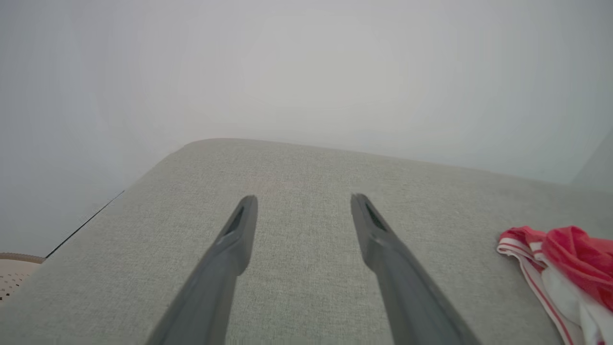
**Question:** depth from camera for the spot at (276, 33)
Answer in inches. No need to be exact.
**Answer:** 20in.

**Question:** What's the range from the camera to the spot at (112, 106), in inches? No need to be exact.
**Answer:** That's 24in.

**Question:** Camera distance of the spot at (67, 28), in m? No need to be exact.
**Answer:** Estimated at 0.53m.

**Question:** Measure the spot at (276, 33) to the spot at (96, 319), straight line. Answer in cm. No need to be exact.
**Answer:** Roughly 53cm.

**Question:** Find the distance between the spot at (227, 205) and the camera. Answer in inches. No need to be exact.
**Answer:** 12in.

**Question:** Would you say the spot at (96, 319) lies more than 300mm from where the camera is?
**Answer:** No

